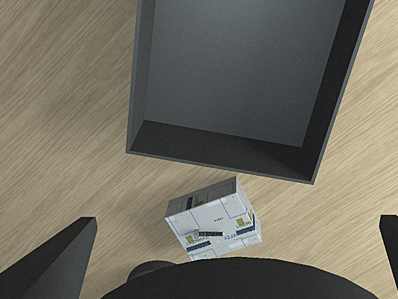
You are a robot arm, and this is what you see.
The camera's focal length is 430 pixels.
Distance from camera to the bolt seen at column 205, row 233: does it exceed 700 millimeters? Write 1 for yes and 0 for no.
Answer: 0
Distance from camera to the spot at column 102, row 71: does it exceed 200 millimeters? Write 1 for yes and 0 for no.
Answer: 1
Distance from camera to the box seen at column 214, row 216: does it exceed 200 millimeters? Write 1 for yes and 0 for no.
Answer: 1
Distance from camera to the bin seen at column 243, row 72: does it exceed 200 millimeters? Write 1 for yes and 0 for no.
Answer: 1
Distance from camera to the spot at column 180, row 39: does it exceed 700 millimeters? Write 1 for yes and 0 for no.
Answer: 0
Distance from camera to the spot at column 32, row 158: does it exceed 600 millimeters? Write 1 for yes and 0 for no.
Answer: 0
